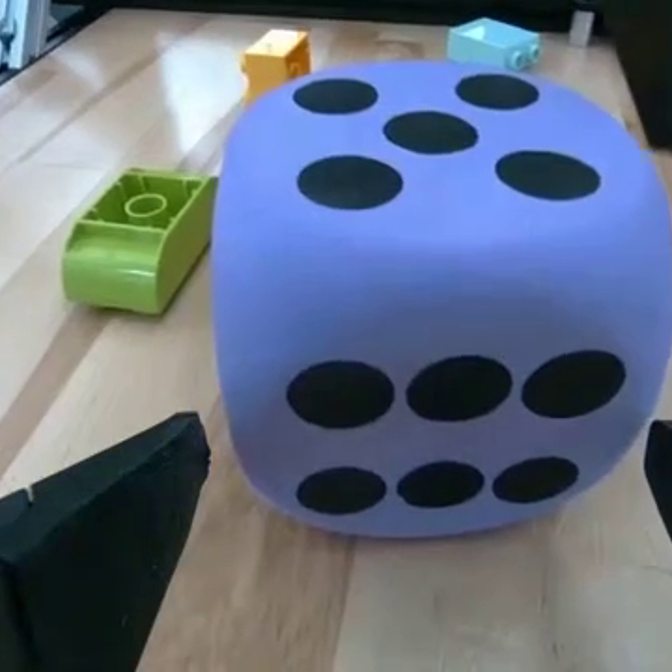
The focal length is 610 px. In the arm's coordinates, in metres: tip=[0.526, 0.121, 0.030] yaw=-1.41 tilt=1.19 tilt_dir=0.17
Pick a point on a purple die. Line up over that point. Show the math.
Purple die: at (443, 234)
Where the gripper would land: (431, 441)
Offset right in the picture ≈ 0.000 m
Offset up in the picture ≈ 0.005 m
Picture right, in the arm's axes = (cos(yaw), sin(yaw)) = (cos(-1.41), sin(-1.41)) = (0.160, -0.987)
Picture up, in the arm's axes = (-sin(yaw), cos(yaw)) = (0.987, 0.160)
Move = offset right * picture right + offset up * picture up = 0.000 * (0.160, -0.987) + 0.005 * (0.987, 0.160) = (0.005, 0.001) m
Goal = tip + move = (0.526, 0.121) + (0.005, 0.001) = (0.531, 0.122) m
Distance to move = sqrt(0.005^2 + 0.001^2) = 0.005 m
Lined up to begin with (within 0.02 m)? 0.005 < 0.02, so yes
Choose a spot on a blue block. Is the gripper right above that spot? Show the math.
Blue block: at (490, 43)
Where the gripper would land: (431, 441)
Offset right in the picture ≈ 0.050 m
Offset up in the picture ≈ 0.276 m
Picture right, in the arm's axes = (cos(yaw), sin(yaw)) = (cos(-1.41), sin(-1.41)) = (0.160, -0.987)
Picture up, in the arm's axes = (-sin(yaw), cos(yaw)) = (0.987, 0.160)
Move = offset right * picture right + offset up * picture up = 0.050 * (0.160, -0.987) + 0.276 * (0.987, 0.160) = (0.280, -0.005) m
Goal = tip + move = (0.526, 0.121) + (0.280, -0.005) = (0.806, 0.116) m
Distance to move = sqrt(0.280^2 + (-0.005)^2) = 0.280 m
Lined up (within 0.02 m)? 0.280 >= 0.02, so no
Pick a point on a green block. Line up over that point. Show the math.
Green block: at (137, 243)
Where the gripper would land: (431, 441)
Offset right in the picture ≈ -0.083 m
Offset up in the picture ≈ 0.087 m
Picture right, in the arm's axes = (cos(yaw), sin(yaw)) = (cos(-1.41), sin(-1.41)) = (0.160, -0.987)
Picture up, in the arm's axes = (-sin(yaw), cos(yaw)) = (0.987, 0.160)
Move = offset right * picture right + offset up * picture up = -0.083 * (0.160, -0.987) + 0.087 * (0.987, 0.160) = (0.073, 0.096) m
Goal = tip + move = (0.526, 0.121) + (0.073, 0.096) = (0.599, 0.217) m
Distance to move = sqrt(0.073^2 + 0.096^2) = 0.121 m
Lined up to begin with (within 0.02 m)? 0.121 >= 0.02, so no
